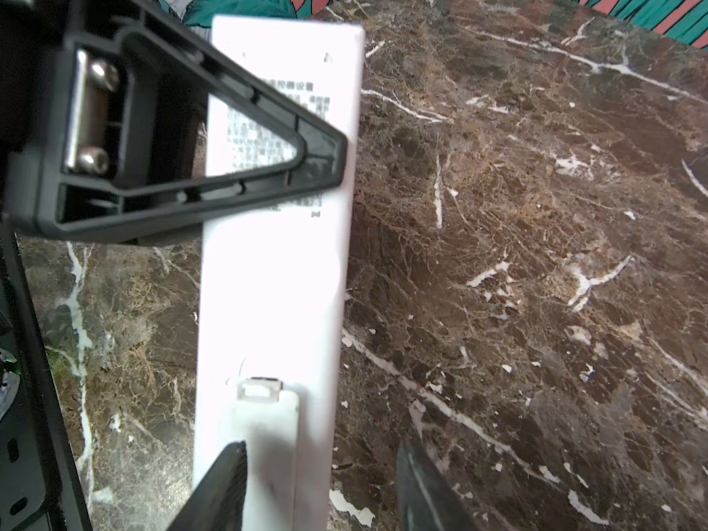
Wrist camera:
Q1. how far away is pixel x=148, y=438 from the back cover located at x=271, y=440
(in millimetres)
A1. 179 mm

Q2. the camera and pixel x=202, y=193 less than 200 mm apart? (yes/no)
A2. yes

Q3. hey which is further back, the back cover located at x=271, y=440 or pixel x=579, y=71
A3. Pixel x=579, y=71 is farther.

